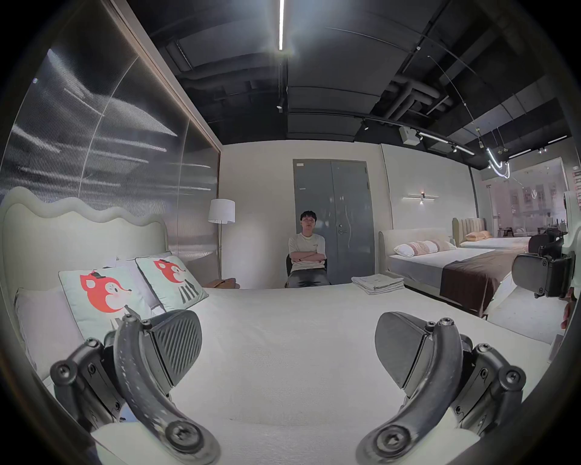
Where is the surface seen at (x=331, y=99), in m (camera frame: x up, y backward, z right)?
(1.829, -1.872, 0.556)

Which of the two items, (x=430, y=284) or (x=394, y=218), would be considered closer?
(x=430, y=284)

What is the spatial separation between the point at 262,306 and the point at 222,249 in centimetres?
207.4

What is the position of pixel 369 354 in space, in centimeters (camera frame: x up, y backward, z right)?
(-40.5, -43.5, 25.8)

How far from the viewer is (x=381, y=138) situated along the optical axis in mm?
3059

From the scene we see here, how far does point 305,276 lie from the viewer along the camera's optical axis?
5.354 ft

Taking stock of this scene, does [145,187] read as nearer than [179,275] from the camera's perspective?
No

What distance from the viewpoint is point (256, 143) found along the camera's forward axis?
2.936 m

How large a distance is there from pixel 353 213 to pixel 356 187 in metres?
0.496

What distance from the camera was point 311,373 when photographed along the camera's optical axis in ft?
1.273

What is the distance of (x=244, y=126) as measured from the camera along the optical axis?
2.947 meters

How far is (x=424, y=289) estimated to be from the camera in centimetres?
166.5

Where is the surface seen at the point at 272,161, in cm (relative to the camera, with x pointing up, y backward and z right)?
(127.4, -292.9, -34.2)

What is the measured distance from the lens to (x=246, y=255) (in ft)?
9.134

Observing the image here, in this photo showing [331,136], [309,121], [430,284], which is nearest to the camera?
[430,284]

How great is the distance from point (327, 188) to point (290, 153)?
0.938m

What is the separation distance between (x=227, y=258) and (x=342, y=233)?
2.021 metres

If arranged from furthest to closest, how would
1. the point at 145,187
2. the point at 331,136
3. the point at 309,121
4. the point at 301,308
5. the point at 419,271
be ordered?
the point at 331,136 → the point at 309,121 → the point at 419,271 → the point at 145,187 → the point at 301,308

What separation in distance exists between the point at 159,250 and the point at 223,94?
122.21 inches

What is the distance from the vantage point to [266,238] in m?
2.833

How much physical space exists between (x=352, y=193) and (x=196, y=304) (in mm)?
2917

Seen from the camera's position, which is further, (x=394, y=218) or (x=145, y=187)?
(x=394, y=218)

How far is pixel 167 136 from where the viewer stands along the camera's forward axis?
132.4 centimetres
